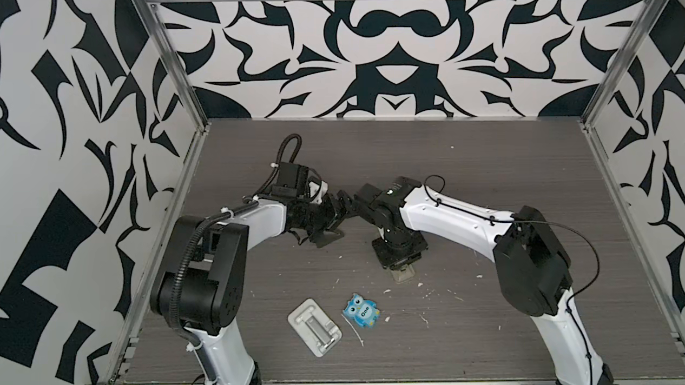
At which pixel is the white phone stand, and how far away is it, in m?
(315, 327), 0.829 m
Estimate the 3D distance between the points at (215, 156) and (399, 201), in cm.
74.7
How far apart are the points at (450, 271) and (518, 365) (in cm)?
22.5
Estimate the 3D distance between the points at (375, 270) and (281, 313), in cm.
21.9
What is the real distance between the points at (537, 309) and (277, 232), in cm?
42.1
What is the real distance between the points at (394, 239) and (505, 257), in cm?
27.3
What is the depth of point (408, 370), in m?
0.801
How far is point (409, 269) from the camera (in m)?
0.913
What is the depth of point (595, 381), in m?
0.641
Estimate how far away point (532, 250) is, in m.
0.590
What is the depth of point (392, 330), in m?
0.850
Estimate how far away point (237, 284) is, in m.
0.530
